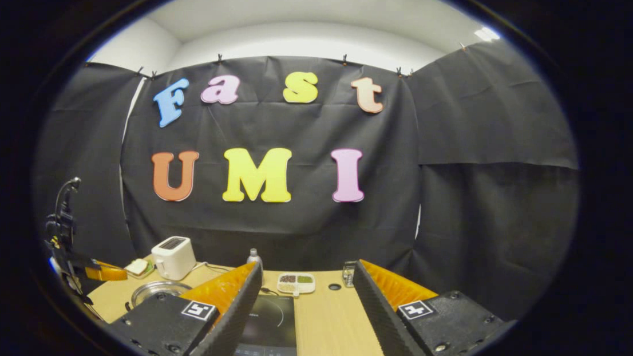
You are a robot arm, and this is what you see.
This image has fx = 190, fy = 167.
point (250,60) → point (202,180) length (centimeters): 91.2
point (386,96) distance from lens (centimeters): 93.3
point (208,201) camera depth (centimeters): 83.3
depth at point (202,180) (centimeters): 83.3
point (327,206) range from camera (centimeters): 88.7
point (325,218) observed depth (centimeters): 88.3
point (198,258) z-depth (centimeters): 79.8
